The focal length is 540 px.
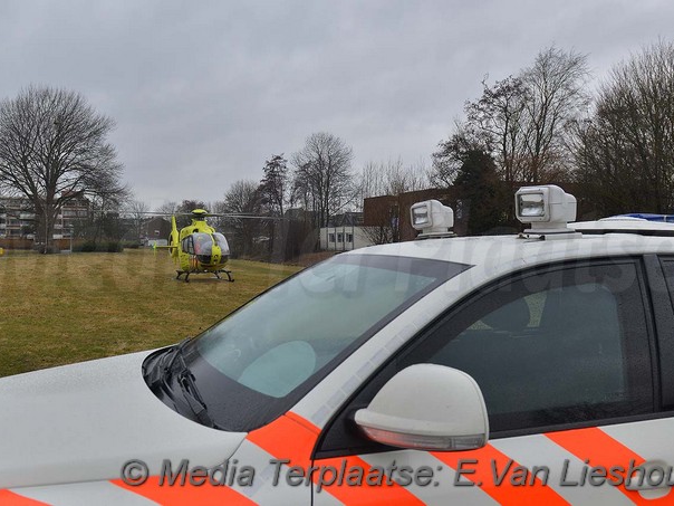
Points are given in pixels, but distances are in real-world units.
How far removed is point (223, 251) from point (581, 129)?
1937cm

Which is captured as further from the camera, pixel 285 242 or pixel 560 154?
pixel 285 242

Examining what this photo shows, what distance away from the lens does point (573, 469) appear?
154 cm

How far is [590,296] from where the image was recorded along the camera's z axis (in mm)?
1821

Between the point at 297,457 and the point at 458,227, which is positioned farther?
the point at 458,227

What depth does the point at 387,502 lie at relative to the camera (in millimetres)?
1370

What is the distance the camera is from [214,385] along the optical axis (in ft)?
6.02

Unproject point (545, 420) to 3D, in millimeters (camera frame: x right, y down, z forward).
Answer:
(626, 503, 1616)

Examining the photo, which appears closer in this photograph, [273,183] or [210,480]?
[210,480]

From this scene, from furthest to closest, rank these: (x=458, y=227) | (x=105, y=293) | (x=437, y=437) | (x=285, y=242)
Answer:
(x=285, y=242)
(x=458, y=227)
(x=105, y=293)
(x=437, y=437)

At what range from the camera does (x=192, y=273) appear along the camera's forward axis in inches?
938

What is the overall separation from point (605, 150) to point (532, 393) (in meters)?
24.9

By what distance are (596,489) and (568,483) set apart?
9 cm

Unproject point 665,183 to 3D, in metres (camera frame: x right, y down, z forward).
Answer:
(12.72, -2.68, 20.80)

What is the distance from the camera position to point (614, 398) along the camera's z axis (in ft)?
5.60

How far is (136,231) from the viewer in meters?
49.3

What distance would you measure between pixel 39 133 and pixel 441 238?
52.1m

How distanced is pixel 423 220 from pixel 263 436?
1657 mm

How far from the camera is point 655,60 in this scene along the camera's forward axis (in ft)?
68.5

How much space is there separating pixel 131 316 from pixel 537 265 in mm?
13188

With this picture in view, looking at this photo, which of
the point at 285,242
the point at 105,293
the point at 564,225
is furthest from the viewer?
the point at 285,242

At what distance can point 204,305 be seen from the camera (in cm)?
1622

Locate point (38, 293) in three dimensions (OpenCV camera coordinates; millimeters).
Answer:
(-9425, 1268, 16969)
